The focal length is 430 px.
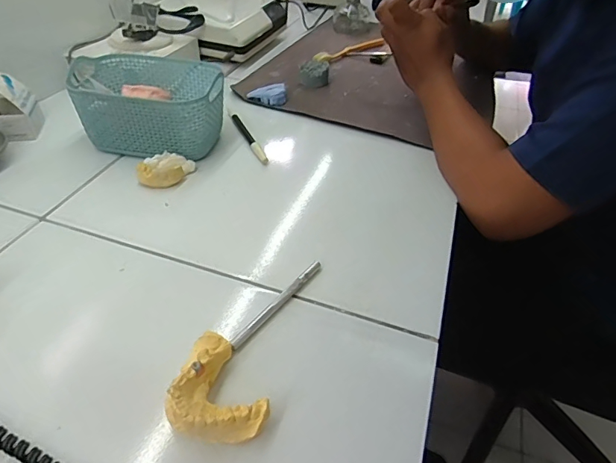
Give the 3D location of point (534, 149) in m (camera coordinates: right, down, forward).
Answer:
(0.222, -0.080, 0.425)

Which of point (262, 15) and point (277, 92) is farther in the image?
point (262, 15)

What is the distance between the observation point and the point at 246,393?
315 millimetres

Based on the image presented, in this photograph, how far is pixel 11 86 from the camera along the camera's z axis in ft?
1.73

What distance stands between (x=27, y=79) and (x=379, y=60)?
59.5 centimetres

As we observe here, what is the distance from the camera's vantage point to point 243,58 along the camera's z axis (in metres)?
0.73

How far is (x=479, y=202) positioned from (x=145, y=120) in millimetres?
379

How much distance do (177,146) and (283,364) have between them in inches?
11.72

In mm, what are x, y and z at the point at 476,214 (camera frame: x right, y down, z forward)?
(183, -18, 471)

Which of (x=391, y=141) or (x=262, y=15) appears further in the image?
(x=262, y=15)

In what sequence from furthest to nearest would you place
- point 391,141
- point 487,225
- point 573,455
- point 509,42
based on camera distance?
point 573,455, point 509,42, point 391,141, point 487,225

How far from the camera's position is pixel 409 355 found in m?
0.34

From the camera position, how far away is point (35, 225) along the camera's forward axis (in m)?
0.43

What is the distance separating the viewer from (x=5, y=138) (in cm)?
52.2

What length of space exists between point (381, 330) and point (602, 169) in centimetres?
53.9

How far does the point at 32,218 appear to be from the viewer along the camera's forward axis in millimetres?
438

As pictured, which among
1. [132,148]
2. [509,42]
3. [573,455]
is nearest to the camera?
[132,148]

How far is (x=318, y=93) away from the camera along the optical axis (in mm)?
689

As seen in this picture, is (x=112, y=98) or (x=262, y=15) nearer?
(x=112, y=98)

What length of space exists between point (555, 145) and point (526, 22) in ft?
1.48

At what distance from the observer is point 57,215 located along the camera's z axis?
17.71 inches

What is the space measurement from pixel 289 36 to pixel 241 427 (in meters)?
0.79

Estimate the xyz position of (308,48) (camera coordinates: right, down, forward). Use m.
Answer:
(0.001, -0.344, 0.819)
